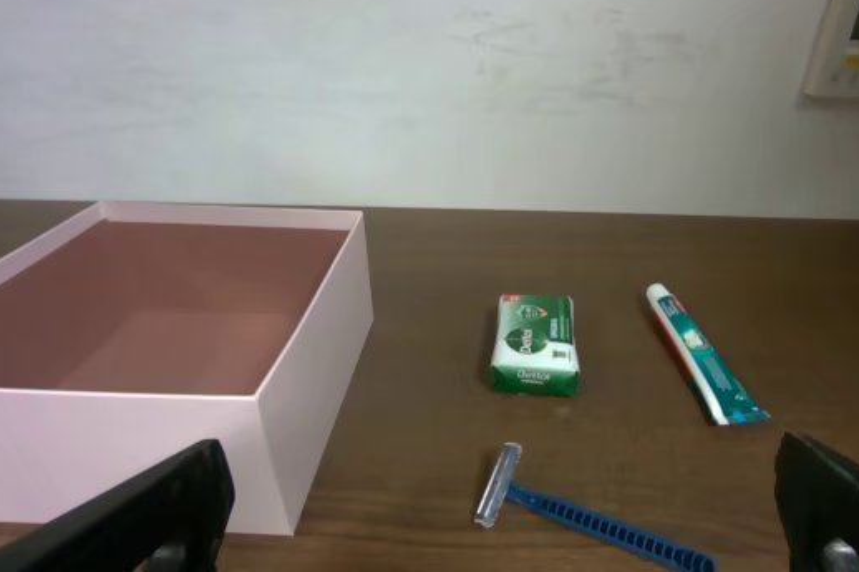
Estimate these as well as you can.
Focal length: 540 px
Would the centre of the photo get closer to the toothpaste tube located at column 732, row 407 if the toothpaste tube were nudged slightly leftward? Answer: Yes.
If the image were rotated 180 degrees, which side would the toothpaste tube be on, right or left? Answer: Left.
